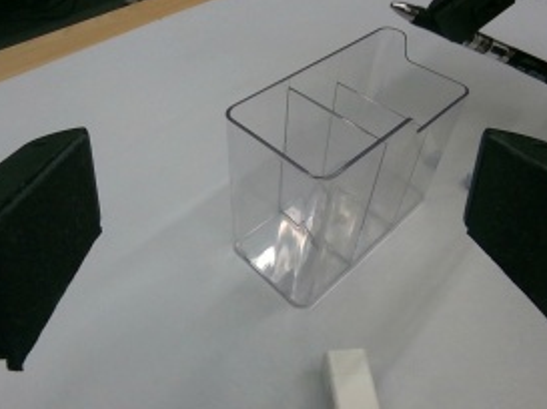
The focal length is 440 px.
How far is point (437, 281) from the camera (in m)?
0.25
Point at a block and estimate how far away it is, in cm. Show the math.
Position in the image: (349, 379)
Edges: (330, 384), (371, 375)
Apparent size = sqrt((371 - 330)^2 + (384 - 375)^2) = 42 px
Physical size ≈ 1.9 cm
Distance = focal length * physical size / apparent size = 440 * 1.9 / 42 = 19.9 cm
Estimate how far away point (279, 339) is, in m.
0.22
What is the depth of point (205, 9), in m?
0.50
